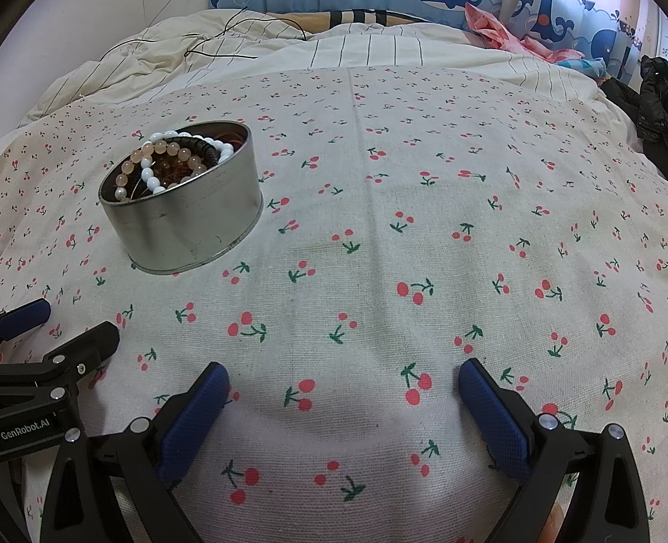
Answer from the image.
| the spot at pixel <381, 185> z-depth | 0.159 m. |
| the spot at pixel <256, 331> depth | 0.115 m. |
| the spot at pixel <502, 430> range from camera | 0.062 m. |
